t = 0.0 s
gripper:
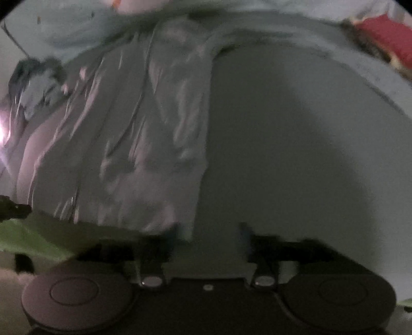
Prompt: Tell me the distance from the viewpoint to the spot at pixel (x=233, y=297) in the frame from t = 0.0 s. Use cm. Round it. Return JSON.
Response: {"result_cm": 5}

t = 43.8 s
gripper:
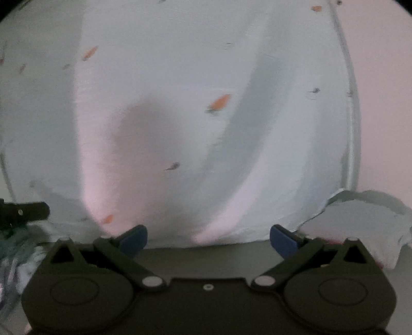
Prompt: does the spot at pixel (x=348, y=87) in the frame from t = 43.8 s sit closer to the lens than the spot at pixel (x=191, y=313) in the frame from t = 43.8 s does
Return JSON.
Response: {"result": false}

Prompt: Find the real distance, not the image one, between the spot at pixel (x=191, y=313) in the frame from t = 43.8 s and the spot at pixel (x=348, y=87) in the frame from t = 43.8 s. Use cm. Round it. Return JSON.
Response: {"result_cm": 70}

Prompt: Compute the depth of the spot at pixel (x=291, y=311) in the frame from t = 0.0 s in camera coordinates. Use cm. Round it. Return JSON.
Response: {"result_cm": 4}

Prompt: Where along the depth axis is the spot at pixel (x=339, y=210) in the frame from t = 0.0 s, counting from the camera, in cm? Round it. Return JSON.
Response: {"result_cm": 20}

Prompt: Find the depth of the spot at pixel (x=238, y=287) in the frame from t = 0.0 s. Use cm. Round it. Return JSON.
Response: {"result_cm": 5}

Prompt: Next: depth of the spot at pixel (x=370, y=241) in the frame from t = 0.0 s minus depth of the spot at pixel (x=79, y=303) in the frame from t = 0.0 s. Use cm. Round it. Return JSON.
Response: {"result_cm": 13}

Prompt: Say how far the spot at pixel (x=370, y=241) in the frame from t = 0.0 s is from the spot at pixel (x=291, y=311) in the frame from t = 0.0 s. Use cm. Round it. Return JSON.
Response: {"result_cm": 23}

